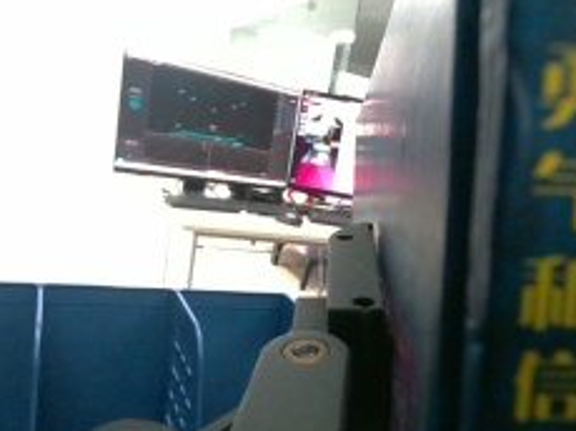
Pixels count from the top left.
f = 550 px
Under the convention that brightness falls off with distance from the lens in a depth image, which object shows up more brightly, the monitor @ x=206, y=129 or the book?
the book
If the book were moved to exactly where the monitor is, would it look bigger in the photo?
no
If this photo were rotated 180 degrees, which side would the book be on, left or right?
left
Counting the monitor and the book, how many lie further left in the image than the book: none or one?
one
